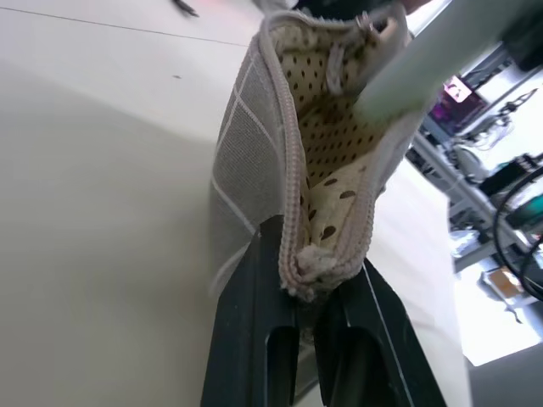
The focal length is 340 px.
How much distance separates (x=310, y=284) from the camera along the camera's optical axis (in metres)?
0.061

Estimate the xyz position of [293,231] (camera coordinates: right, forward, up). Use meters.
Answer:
(0.004, 0.065, -0.005)

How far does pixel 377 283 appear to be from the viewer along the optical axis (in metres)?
0.065

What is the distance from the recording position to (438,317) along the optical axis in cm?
33.1

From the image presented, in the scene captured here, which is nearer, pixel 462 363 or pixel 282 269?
pixel 282 269

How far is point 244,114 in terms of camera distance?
108 mm

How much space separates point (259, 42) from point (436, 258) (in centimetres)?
40.1

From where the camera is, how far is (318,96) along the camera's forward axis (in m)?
0.156

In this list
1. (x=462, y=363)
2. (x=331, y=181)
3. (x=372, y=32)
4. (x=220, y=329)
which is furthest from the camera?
(x=462, y=363)

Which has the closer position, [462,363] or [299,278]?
[299,278]

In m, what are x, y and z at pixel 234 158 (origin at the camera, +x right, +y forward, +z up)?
(-0.012, 0.114, 0.016)

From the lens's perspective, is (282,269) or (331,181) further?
(331,181)

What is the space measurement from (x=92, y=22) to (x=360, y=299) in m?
0.327

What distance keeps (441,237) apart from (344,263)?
0.484 meters

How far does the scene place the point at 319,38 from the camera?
0.139 metres

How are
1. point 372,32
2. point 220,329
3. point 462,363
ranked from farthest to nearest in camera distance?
point 462,363 → point 372,32 → point 220,329

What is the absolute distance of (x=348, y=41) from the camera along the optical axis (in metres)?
0.146

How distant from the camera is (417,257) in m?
0.386

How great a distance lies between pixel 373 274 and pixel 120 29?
1.092 feet

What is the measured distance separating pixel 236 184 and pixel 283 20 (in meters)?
0.064

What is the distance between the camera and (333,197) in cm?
7.7

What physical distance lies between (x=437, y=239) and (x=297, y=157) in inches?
17.94

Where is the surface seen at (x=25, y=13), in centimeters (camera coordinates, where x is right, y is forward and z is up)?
(-17.6, 23.6, 13.7)
